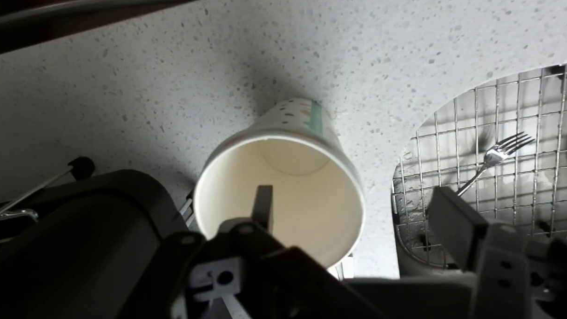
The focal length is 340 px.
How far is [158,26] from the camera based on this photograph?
25.8 centimetres

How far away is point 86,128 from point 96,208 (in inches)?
4.91

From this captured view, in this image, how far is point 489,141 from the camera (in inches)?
19.47

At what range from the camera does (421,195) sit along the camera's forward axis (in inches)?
21.46

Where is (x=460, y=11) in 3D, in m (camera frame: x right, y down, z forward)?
(0.120, -0.100, 0.230)

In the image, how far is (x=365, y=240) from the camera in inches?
12.45

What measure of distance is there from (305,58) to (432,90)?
98 millimetres

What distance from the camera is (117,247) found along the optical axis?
0.197 meters

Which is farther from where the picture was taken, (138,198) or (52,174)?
(52,174)

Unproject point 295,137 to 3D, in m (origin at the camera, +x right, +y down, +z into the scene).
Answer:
(0.006, -0.010, 0.157)

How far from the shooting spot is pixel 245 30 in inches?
9.89

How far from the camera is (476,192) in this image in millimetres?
529

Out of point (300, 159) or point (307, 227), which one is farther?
point (300, 159)

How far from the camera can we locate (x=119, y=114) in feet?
0.961

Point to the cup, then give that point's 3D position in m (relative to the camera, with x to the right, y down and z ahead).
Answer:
(308, 204), at (0.018, 0.032, 0.240)

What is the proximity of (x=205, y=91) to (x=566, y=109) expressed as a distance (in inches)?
19.28

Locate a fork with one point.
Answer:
(497, 155)

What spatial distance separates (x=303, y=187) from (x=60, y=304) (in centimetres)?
16.7

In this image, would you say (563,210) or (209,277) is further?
(563,210)
